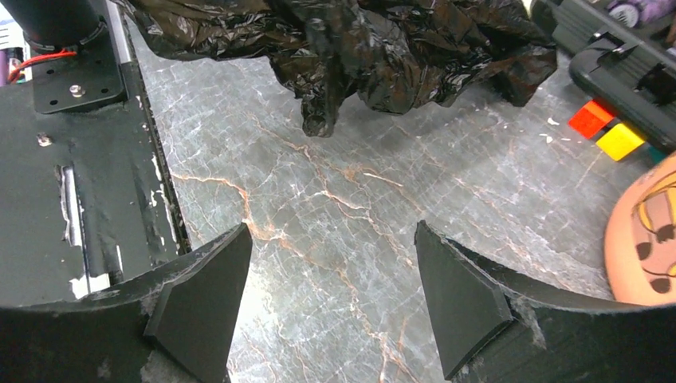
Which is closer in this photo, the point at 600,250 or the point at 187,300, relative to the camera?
the point at 187,300

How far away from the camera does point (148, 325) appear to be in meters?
0.070

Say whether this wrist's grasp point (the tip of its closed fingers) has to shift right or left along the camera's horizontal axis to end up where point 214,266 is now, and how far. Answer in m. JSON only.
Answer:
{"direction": "left", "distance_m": 0.036}

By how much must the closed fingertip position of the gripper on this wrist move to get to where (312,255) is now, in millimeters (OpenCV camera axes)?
(-16, 30, 104)

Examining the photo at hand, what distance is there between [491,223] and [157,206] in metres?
0.263

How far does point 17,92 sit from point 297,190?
0.264m

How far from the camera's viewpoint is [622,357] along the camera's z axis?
4.7 cm

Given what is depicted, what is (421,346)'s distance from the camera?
0.228 metres

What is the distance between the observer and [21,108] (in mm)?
293

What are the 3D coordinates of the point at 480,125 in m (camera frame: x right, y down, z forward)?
(0.138, -0.064, 0.329)

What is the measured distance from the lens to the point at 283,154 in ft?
0.971

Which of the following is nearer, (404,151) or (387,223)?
(387,223)

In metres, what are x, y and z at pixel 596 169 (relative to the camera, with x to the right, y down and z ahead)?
(0.239, -0.021, 0.313)

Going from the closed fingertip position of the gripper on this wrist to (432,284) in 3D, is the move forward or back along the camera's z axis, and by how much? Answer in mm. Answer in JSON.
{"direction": "back", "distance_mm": 23}

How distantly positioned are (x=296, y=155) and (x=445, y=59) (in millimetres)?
139

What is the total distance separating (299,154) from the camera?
0.297 m

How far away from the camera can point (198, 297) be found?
0.307ft

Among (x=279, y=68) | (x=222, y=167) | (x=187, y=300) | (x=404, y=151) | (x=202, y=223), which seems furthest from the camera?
(x=404, y=151)

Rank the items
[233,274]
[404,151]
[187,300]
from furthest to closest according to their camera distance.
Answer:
[404,151], [233,274], [187,300]

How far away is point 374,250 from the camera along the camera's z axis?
0.850ft

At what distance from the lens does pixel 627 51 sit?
329 millimetres

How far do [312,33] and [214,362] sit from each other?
164 mm

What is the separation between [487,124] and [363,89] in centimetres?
16.4

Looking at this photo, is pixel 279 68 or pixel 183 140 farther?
pixel 183 140

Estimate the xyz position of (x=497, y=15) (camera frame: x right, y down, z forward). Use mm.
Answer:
(113, -123, 238)

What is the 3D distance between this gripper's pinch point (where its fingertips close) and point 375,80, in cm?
11.3

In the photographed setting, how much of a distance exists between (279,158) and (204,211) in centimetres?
7.4
